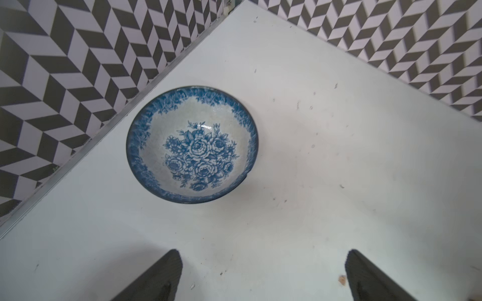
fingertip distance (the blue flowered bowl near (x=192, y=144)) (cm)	18
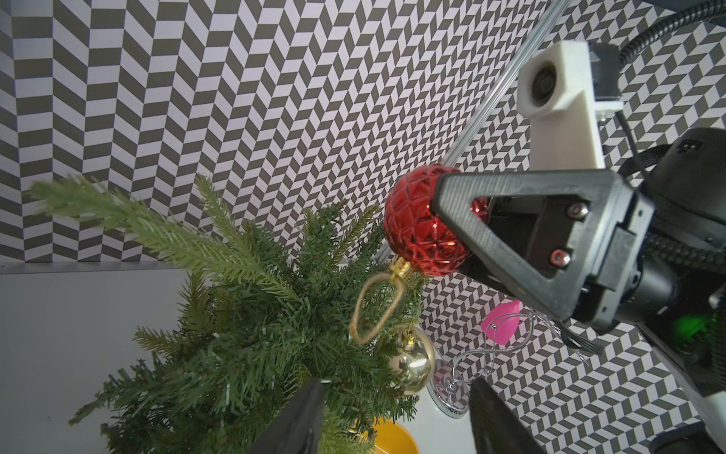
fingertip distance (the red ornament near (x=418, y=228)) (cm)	6
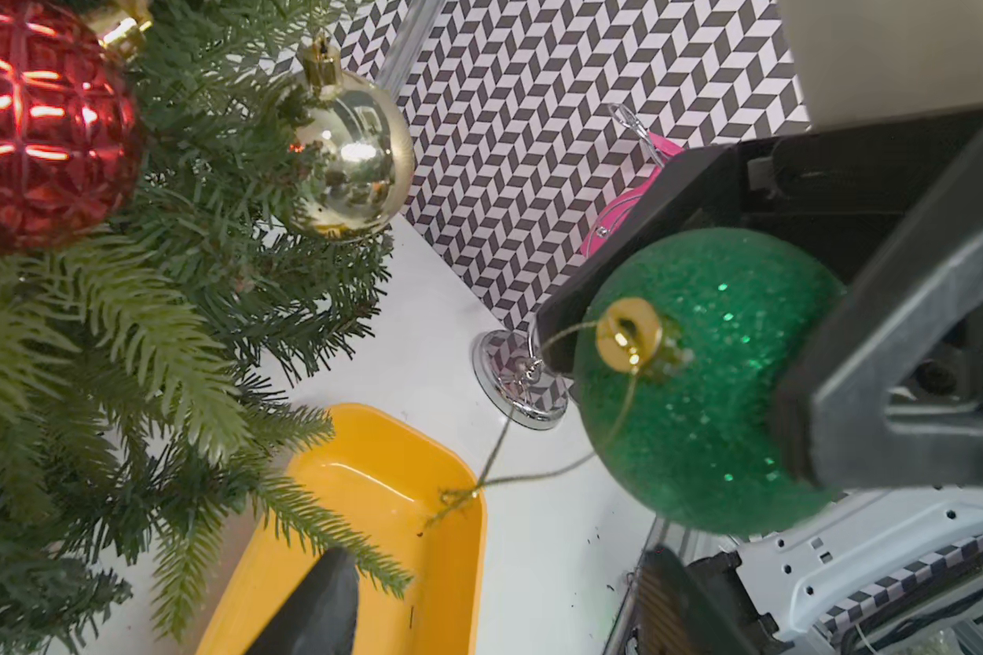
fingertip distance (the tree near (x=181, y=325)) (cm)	9
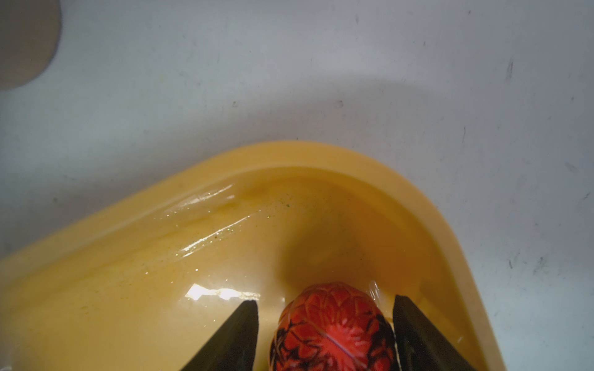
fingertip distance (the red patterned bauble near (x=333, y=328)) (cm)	2
